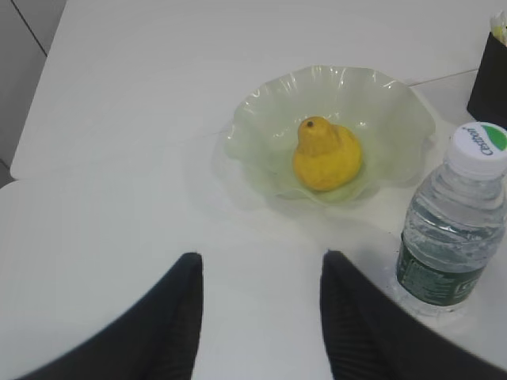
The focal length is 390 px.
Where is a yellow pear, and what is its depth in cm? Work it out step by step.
Position in the image: (326, 153)
Endpoints: (321, 191), (334, 124)
Apparent size = sqrt((334 - 321)^2 + (191 - 124)^2) = 68 px
Physical size ≈ 7.1 cm
Distance from the camera = focal length * physical size / apparent size = 390 * 7.1 / 68 = 40.7 cm
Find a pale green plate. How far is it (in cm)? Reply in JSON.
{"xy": [261, 127], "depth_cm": 48.2}
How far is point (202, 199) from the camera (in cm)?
45.5
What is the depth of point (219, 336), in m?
0.348
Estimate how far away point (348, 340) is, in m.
0.091
